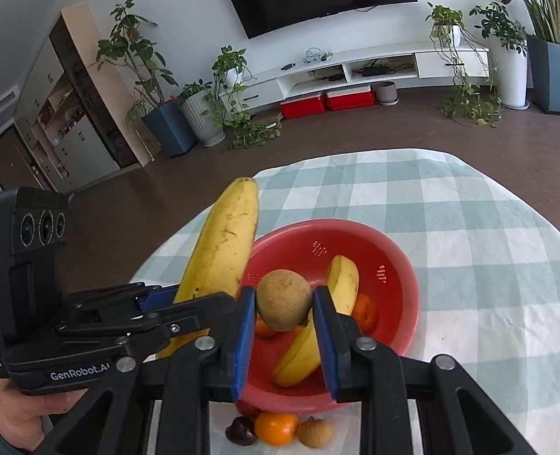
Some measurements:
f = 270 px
Query: Which sits in front relative to the camera, the spot at pixel (214, 347) or the spot at pixel (428, 59)?
Result: The spot at pixel (214, 347)
Query: From where this photo was taken, how far away is the spot at pixel (419, 67)? A rough figure will do.
Result: 1.3m
Query: how far between the spot at pixel (299, 41) and the spot at pixel (109, 354)
A rough figure will do.
Result: 2.2m
Query: How far is the spot at pixel (299, 41) from me, looking through this camera? A rough figure will do.
Result: 1.7m
